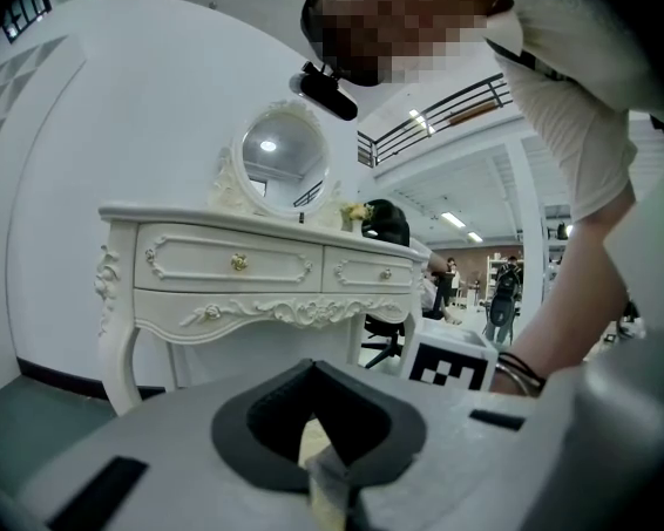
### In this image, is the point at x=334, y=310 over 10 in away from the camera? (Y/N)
Y

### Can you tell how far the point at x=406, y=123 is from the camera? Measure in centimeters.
306.6

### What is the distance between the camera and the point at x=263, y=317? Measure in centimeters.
35.0

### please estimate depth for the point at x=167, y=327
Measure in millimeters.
229

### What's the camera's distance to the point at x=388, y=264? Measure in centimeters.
55.6

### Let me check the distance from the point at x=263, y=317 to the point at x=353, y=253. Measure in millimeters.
289

